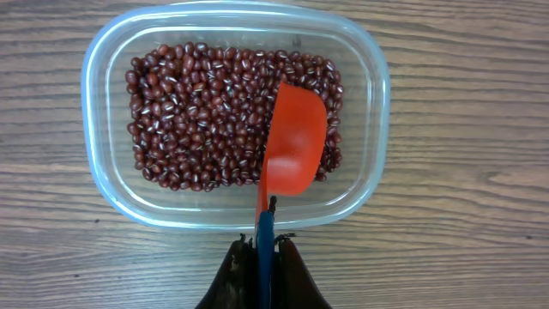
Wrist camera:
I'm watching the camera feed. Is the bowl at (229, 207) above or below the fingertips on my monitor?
above
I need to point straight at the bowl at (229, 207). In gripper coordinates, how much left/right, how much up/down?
left 3.6 centimetres / down 6.5 centimetres
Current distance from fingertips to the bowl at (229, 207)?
13.9 centimetres
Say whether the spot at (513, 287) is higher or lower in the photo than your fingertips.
lower
